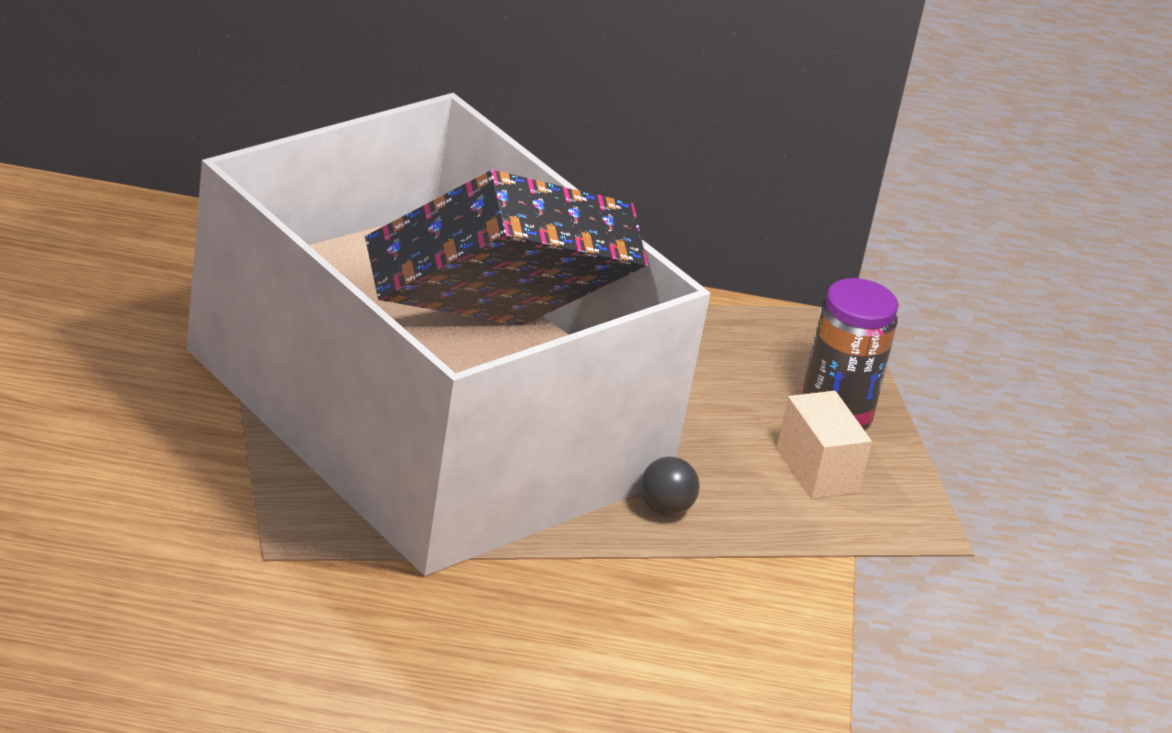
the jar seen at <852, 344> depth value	2.9 m
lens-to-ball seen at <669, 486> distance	2.7 m
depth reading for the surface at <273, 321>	2.7 m
